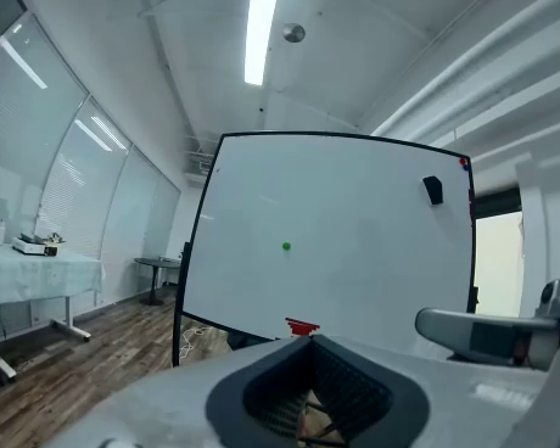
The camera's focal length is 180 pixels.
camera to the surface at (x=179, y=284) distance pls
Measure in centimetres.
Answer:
About 78.6 cm
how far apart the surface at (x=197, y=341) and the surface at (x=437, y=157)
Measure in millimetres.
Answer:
About 2711 mm
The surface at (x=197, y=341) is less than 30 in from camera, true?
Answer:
No
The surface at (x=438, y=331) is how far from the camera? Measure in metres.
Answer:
About 0.099 m
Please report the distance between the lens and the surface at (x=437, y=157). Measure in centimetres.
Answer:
About 60.9 cm
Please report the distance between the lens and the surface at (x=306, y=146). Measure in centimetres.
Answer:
About 78.1 cm
